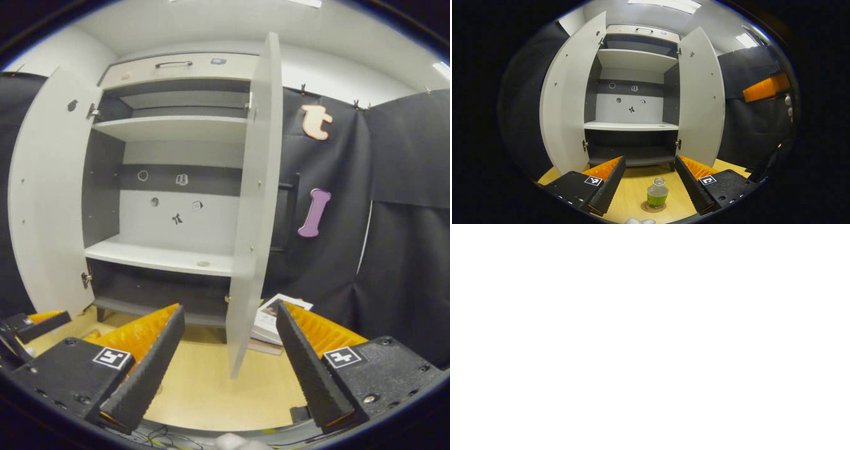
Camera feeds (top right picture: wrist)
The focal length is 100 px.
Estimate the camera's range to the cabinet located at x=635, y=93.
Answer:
Estimated at 66.1 cm.
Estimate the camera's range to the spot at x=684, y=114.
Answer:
Estimated at 43.7 cm.
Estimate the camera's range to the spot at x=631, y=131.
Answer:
Estimated at 64.6 cm.
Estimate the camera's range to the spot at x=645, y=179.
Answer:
Estimated at 41.7 cm.
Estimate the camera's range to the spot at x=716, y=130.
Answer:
Estimated at 26.1 cm.
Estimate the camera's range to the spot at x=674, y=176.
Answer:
Estimated at 44.8 cm.
